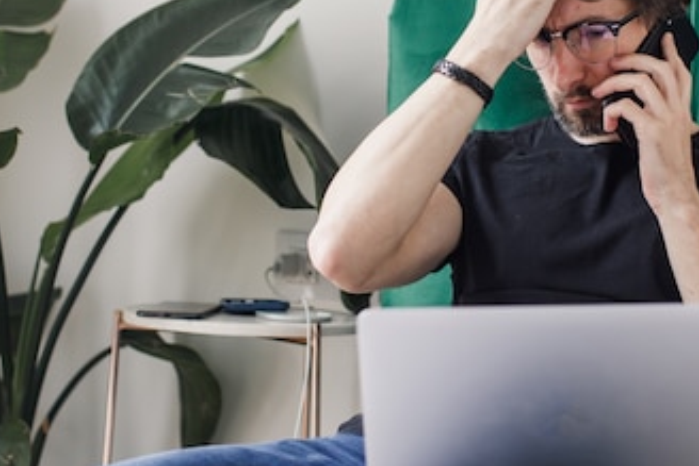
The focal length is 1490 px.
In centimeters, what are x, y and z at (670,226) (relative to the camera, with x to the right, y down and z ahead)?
(32, -1, 149)

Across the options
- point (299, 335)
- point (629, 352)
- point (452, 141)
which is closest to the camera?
point (629, 352)

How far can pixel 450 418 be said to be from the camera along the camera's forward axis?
106cm

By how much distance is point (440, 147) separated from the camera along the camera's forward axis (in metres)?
1.55

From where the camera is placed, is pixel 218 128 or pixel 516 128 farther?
pixel 218 128

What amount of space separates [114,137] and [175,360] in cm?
43

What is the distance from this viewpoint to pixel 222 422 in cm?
254

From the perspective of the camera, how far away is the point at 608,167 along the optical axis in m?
1.63

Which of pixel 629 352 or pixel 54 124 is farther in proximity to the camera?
pixel 54 124

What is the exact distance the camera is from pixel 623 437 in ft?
3.48

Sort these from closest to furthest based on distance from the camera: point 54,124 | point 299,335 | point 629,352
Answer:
point 629,352, point 299,335, point 54,124

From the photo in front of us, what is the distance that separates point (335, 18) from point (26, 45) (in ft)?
1.75

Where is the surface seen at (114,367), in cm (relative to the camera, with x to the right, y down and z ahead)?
(-35, 20, 228)

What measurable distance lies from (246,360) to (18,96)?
2.21 ft

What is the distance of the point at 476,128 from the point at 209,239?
2.50 ft

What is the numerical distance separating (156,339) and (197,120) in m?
0.38

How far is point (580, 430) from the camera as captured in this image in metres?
1.06

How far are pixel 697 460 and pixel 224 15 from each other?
4.50 ft

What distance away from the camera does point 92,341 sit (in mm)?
2680

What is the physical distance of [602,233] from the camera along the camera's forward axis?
1578mm

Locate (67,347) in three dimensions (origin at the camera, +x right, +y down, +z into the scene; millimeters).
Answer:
(-503, 205, 2701)

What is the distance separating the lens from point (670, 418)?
1051 mm

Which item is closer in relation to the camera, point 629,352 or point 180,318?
point 629,352
